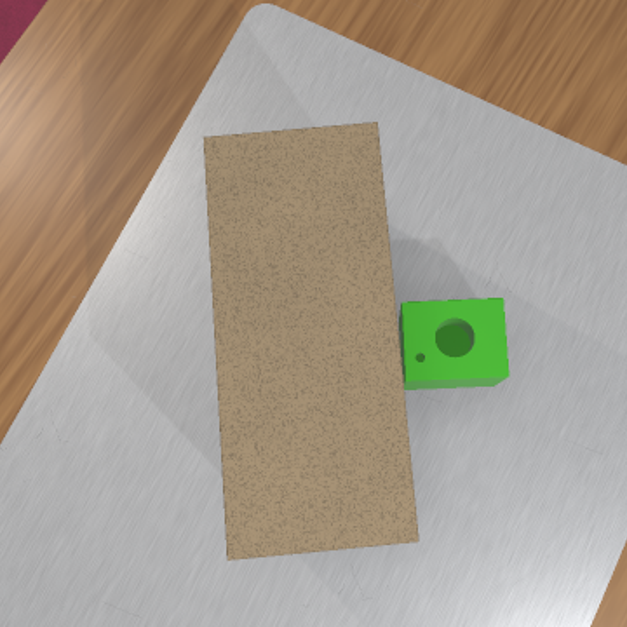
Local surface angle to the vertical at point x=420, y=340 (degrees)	90
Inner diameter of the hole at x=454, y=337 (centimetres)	2.7
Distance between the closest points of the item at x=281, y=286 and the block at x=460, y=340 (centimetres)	0.6
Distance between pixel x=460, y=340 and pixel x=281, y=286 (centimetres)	17.4
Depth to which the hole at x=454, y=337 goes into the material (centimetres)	2.8
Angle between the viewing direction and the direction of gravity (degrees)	11
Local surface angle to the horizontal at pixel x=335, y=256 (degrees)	0
